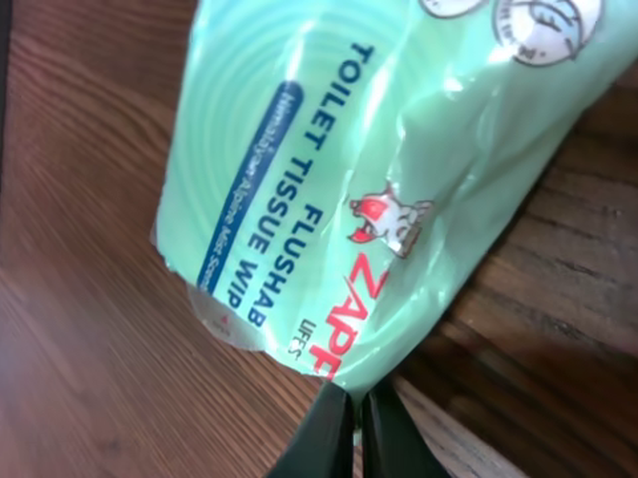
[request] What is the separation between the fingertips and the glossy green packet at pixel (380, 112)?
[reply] 2.4 inches
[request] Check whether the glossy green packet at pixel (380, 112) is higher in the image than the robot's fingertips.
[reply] yes
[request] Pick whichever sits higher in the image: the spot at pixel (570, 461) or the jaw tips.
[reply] the jaw tips
